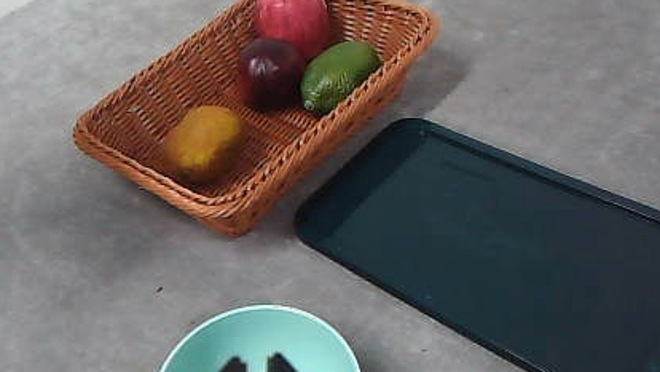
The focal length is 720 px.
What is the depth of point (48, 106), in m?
0.724
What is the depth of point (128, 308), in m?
0.527
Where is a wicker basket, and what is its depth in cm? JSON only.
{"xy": [147, 131], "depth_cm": 63.4}
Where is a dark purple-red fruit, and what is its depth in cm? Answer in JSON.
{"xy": [271, 69], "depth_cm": 60.6}
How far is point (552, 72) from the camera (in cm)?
63.9
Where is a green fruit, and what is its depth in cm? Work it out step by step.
Location: (337, 72)
Opposite edges: (303, 103), (369, 43)
Size in pixels = sqrt((369 - 303)^2 + (103 - 43)^2) = 89 px
Real size: about 7.6 cm
Depth = focal length * real size / size in pixels = 720 * 7.6 / 89 = 61.5 cm
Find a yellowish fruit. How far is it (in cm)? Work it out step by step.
Location: (204, 139)
Opposite edges: (180, 118), (230, 168)
Size in pixels = sqrt((230 - 180)^2 + (168 - 118)^2) = 71 px
Real size: about 5.7 cm
Depth = focal length * real size / size in pixels = 720 * 5.7 / 71 = 57.8 cm
